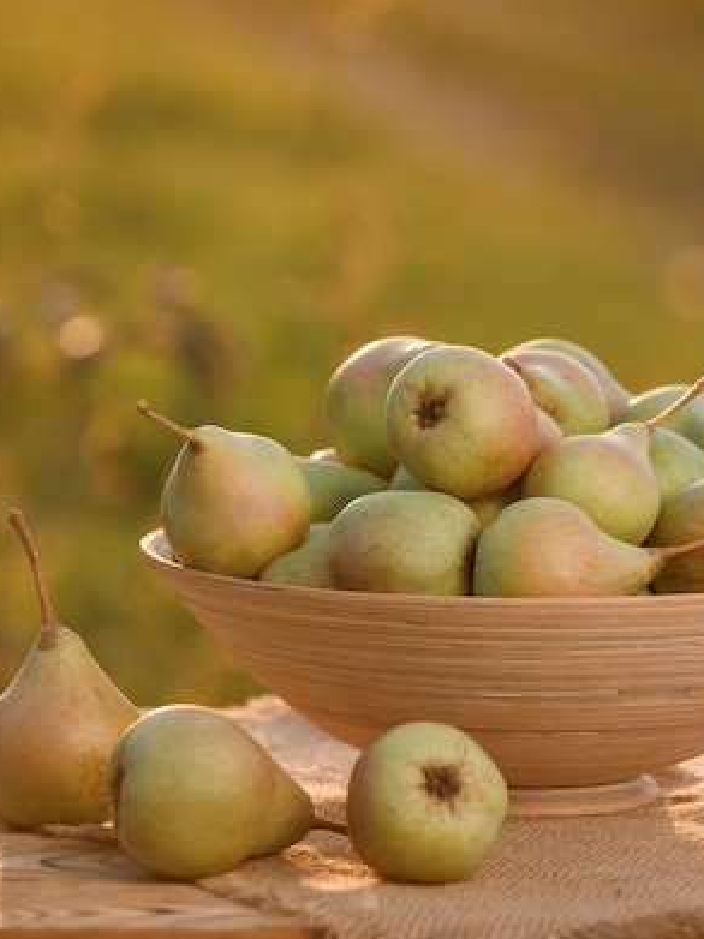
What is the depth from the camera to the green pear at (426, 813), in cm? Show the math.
Edges: (345, 802), (509, 802)
Actual size parallel to the image plane ~ 6.1 cm
Apparent size = 509 - 345 = 164 px
Focal length ~ 5790 px
Distance from the camera = focal length * actual size / apparent size = 5790 * 6.1 / 164 = 215.4 cm
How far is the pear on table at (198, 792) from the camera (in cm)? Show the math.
Edges: (110, 802), (311, 802)
Actual size parallel to the image plane ~ 7.5 cm
Apparent size = 311 - 110 = 201 px
Distance from the camera = focal length * actual size / apparent size = 5790 * 7.5 / 201 = 216.0 cm
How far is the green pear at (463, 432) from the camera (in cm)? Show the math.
Edges: (463, 345), (463, 500)
Actual size parallel to the image plane ~ 6.0 cm
Apparent size = 500 - 345 = 155 px
Distance from the camera = focal length * actual size / apparent size = 5790 * 6.0 / 155 = 224.1 cm
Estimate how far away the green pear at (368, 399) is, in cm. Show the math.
Edges: (394, 335), (354, 467)
Actual size parallel to the image plane ~ 5.5 cm
Apparent size = sqrt((394 - 354)**2 + (467 - 335)**2) = 138 px
Distance from the camera = focal length * actual size / apparent size = 5790 * 5.5 / 138 = 230.8 cm
